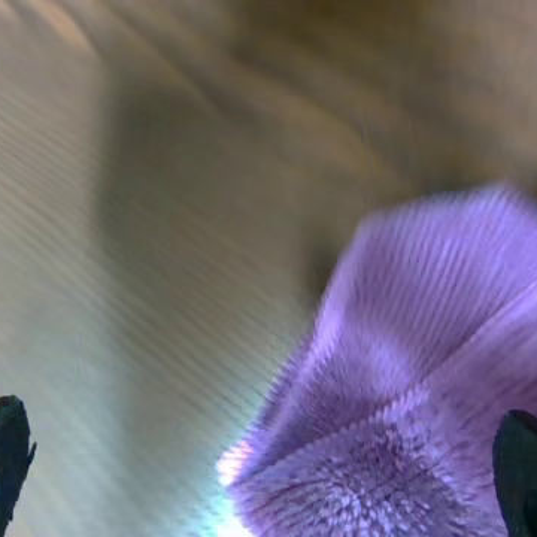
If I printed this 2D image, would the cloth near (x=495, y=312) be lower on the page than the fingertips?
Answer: no
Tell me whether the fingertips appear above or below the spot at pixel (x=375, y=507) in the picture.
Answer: above
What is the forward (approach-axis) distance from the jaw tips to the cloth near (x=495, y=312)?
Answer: 44 mm
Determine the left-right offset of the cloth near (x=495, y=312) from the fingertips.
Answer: right: 64 mm
